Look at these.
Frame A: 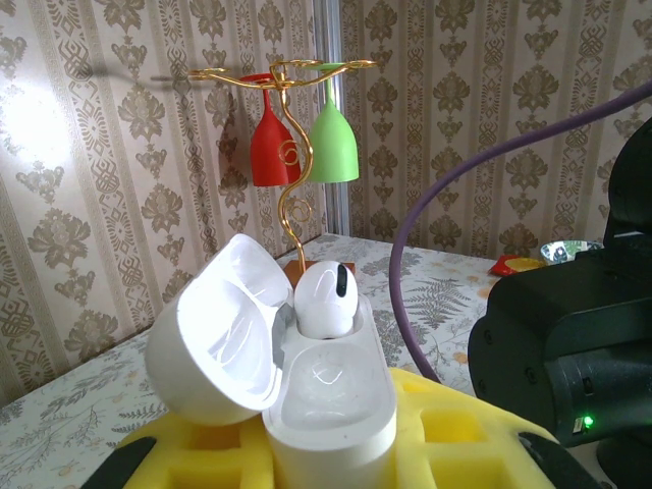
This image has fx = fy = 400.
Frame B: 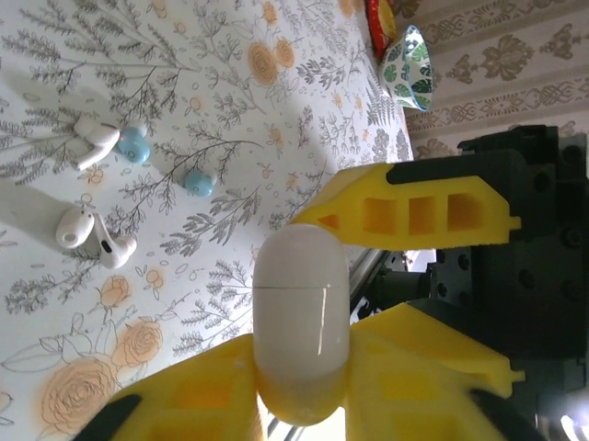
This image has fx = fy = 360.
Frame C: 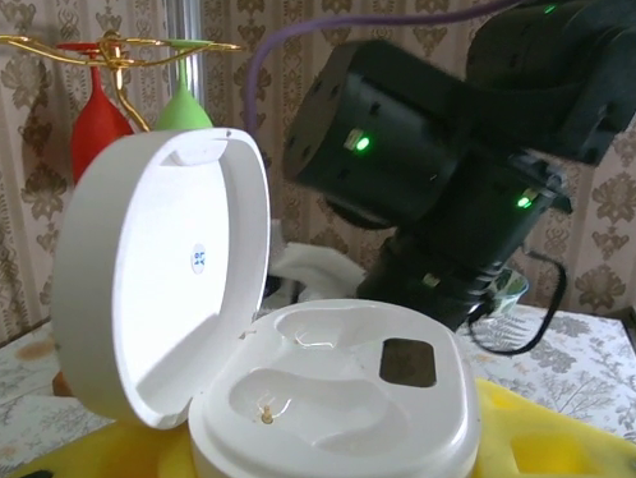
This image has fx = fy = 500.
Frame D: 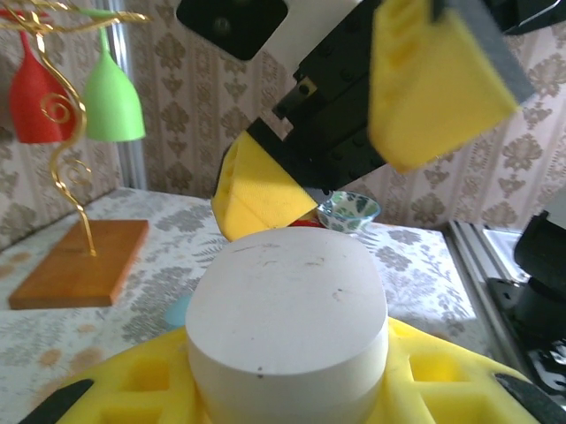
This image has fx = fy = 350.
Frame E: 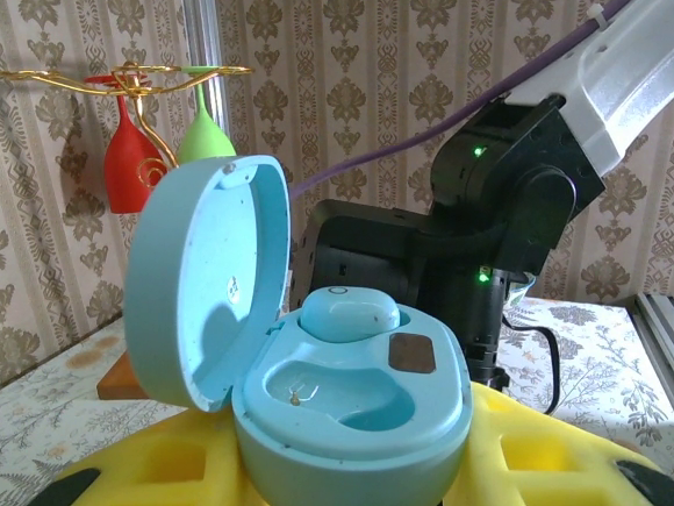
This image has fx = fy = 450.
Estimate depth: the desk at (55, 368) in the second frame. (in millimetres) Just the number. 190
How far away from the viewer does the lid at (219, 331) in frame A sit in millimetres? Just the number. 69
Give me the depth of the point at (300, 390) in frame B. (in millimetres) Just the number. 71
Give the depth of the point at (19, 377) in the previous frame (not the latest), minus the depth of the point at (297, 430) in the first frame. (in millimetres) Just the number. 278
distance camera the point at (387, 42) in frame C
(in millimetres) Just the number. 199
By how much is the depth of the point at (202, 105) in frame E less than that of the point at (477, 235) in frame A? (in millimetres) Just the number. 211
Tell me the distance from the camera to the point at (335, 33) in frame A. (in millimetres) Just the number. 803
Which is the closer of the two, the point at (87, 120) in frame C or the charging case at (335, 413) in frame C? charging case at (335, 413) in frame C
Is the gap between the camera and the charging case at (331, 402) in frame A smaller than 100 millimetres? Yep
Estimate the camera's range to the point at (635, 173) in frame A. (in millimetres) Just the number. 173
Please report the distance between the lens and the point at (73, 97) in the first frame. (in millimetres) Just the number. 468
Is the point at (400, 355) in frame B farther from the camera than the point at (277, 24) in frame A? Nope
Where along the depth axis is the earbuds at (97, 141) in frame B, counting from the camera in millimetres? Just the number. 202
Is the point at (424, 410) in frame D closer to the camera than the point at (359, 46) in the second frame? Yep
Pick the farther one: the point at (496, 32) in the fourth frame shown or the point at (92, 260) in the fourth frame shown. point at (92, 260) in the fourth frame shown
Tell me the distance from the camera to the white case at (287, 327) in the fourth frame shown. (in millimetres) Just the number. 57
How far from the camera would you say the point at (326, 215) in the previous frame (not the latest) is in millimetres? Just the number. 605
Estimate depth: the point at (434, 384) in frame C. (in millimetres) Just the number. 70
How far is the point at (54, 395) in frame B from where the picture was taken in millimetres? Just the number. 189
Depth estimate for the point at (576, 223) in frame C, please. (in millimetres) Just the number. 700
